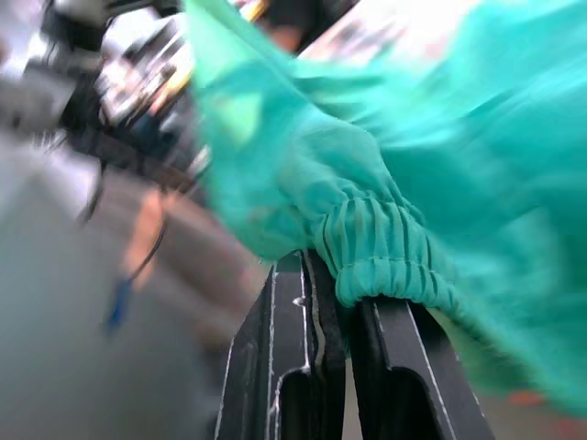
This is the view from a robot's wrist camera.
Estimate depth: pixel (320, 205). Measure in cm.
8.8
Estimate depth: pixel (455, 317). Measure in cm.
7.1
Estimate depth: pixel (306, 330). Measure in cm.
6.2
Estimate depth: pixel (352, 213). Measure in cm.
7.9
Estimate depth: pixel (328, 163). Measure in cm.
9.5
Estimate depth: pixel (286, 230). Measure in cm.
10.1
